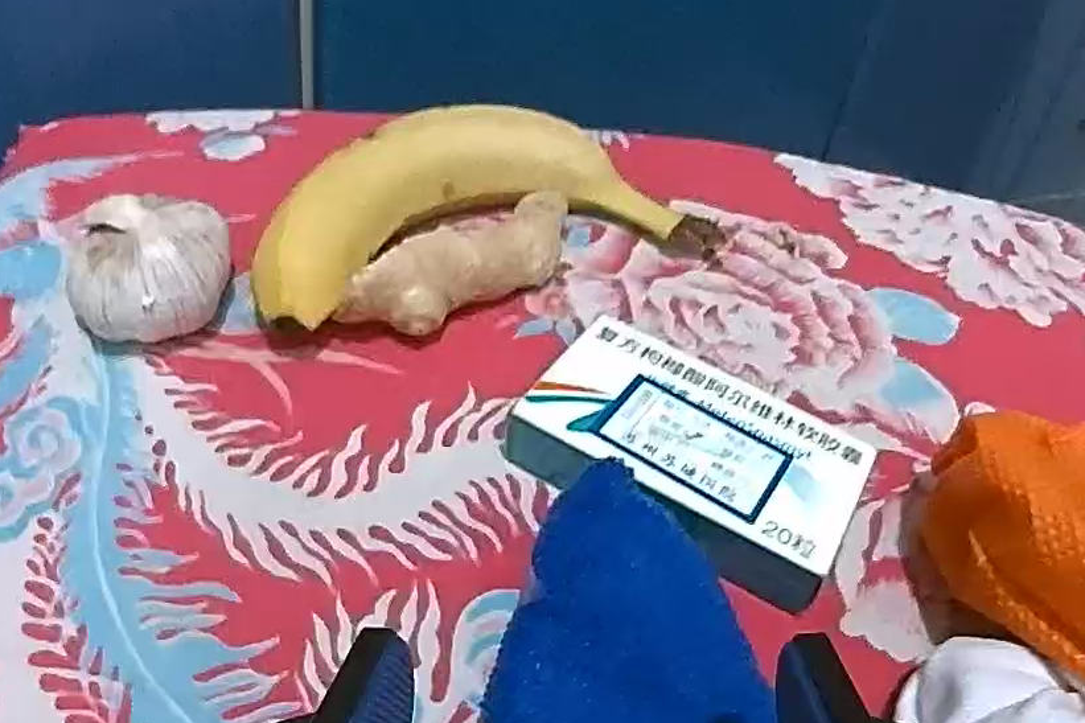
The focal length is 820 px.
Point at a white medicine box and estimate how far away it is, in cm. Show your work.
Pixel: (698, 457)
Endpoints: (536, 381), (845, 535)
Span in the image = √((845 − 536)² + (535 − 381)²) = 345 px
Real span ≈ 8.9 cm
Depth = focal length × real span ÷ span in the image = 820 × 8.9 ÷ 345 = 21.2 cm
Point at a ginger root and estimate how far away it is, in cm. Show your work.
Pixel: (461, 271)
Endpoints: (437, 225), (472, 305)
Span in the image = √((472 − 437)² + (305 − 225)²) = 87 px
Real span ≈ 2.8 cm
Depth = focal length × real span ÷ span in the image = 820 × 2.8 ÷ 87 = 26.4 cm
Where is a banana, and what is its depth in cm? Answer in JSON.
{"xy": [423, 181], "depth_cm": 26.4}
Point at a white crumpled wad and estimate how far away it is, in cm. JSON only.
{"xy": [1002, 707], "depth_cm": 14.8}
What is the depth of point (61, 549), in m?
0.177
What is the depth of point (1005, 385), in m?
0.279
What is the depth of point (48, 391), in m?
0.207
